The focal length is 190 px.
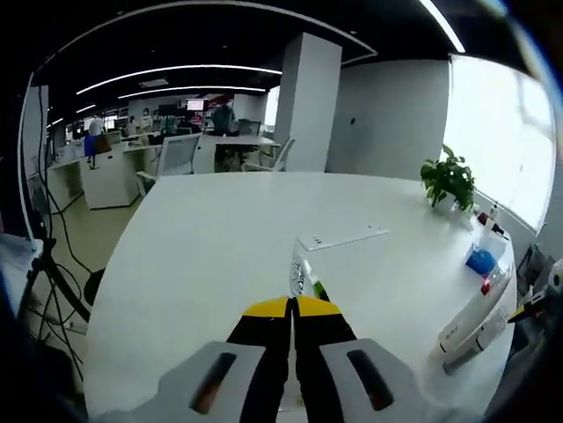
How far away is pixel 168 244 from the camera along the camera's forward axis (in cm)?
34.9

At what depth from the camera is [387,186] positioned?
1.035 meters

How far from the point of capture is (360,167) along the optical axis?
308.3cm

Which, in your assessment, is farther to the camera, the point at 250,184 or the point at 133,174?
the point at 133,174

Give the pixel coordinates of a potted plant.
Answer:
[449,181]

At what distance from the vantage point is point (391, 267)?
1.198 feet

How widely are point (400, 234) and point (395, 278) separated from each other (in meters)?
0.225

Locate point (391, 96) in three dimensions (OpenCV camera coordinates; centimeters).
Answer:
(170.9, -183.4, 220.0)

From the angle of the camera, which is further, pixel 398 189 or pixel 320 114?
pixel 320 114

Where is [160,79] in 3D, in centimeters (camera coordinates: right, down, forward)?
(-363.7, -383.1, 347.2)

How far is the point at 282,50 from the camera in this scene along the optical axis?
3005 mm

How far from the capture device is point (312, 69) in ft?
7.254

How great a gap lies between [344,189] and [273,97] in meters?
5.431

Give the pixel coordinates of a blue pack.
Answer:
(481, 260)

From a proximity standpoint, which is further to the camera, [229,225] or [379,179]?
[379,179]

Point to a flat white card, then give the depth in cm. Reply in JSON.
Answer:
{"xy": [343, 238], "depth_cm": 45.8}

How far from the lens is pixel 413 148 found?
2092mm

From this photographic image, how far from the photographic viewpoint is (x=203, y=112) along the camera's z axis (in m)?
3.968

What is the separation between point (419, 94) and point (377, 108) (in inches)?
32.93

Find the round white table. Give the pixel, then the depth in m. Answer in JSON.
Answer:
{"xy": [202, 256], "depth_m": 0.341}

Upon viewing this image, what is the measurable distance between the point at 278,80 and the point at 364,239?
235.55 inches
